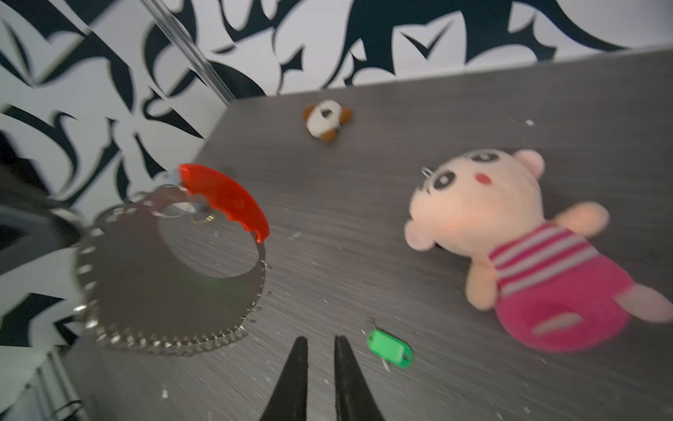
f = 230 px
<question>Quick one: tapping the red segment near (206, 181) to move it farther from the brown-and-white plush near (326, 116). right or left side, as seen in the image?</question>
<answer>right</answer>
<question>In a horizontally mirrored copy of this shot, the green key tag near (384, 344) sits on which side of the red segment, left or right?</question>
<answer>left</answer>
<question>If a gradient fades the image to black at its top edge, which of the green key tag near (384, 344) or the brown-and-white plush would be dimmed more?</question>
<answer>the brown-and-white plush</answer>
<question>If this photo were converted to a disparity image with closer points shown lighter, which would be lighter, the brown-and-white plush or the green key tag near (384, 344)?</question>
<answer>the green key tag</answer>
<question>Suppose a person claims the green key tag near (384, 344) is closer to the lens than the brown-and-white plush. Is that person right or wrong?</question>
<answer>right</answer>
